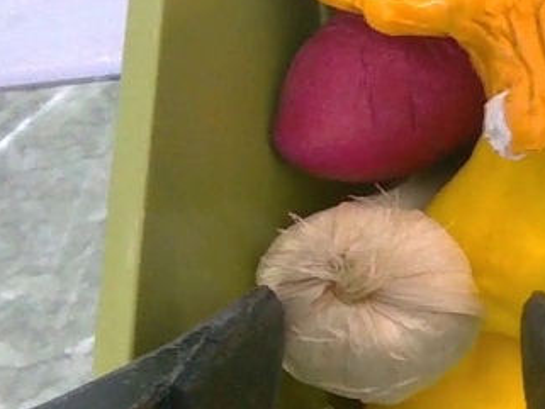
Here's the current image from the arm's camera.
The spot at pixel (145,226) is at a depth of 13.3 cm.
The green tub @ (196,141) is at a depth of 14.5 cm.
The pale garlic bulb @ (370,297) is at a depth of 14.9 cm.
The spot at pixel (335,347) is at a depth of 14.8 cm.
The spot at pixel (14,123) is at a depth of 38.6 cm.
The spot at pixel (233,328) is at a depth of 11.9 cm.
